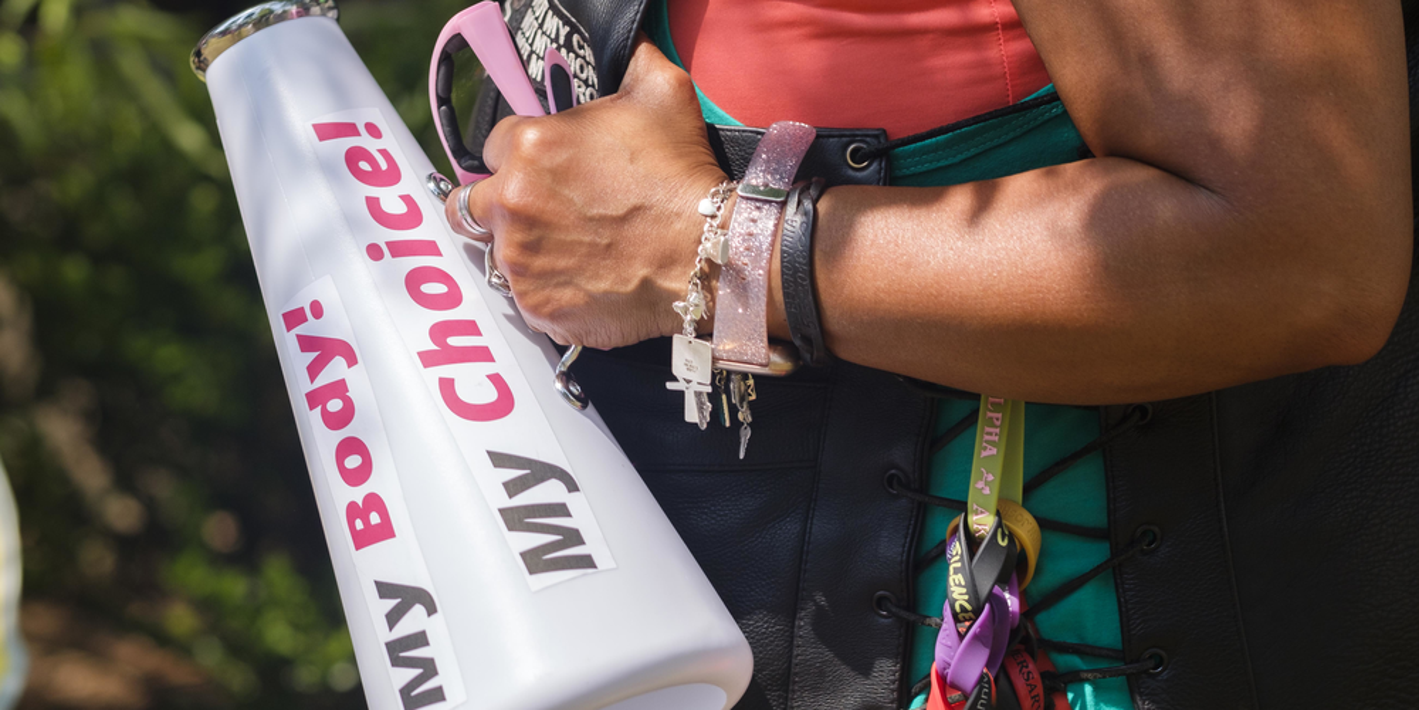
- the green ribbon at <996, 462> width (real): 2.1 cm
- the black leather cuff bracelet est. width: 1.2 cm
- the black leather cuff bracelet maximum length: 6.7 cm
